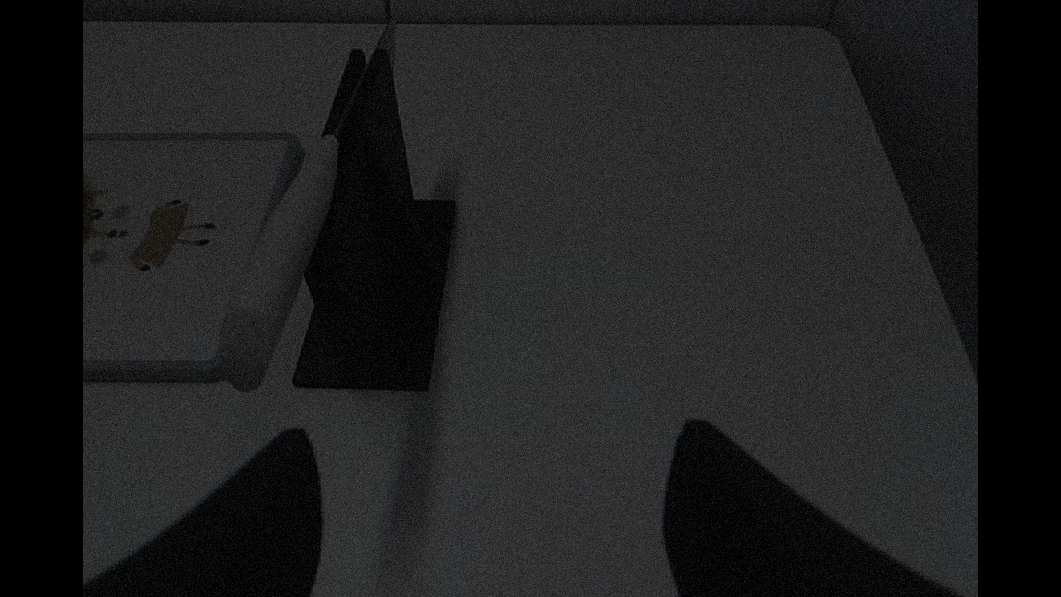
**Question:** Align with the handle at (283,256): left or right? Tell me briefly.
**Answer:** Easy: left.

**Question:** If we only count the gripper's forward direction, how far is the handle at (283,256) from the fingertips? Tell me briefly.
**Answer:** Estimated 16.8 cm.

